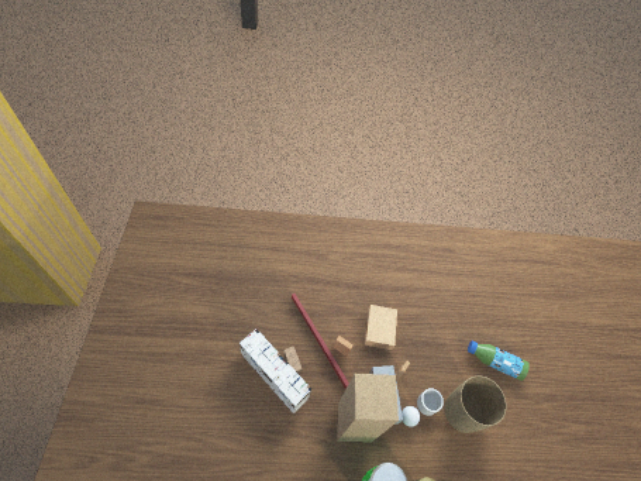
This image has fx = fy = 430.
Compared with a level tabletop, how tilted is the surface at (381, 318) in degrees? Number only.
0
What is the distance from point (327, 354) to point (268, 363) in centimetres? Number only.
15.3
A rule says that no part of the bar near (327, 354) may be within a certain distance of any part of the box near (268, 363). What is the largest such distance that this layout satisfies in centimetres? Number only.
8.2
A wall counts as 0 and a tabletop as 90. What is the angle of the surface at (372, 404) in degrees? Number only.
90
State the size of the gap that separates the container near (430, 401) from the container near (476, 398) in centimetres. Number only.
1.3
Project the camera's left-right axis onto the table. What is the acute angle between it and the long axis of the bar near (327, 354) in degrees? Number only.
59
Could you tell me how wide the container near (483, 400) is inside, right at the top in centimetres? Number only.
9.5
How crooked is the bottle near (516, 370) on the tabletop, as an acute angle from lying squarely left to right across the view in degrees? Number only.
25
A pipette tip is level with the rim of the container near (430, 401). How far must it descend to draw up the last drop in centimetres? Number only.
3.5
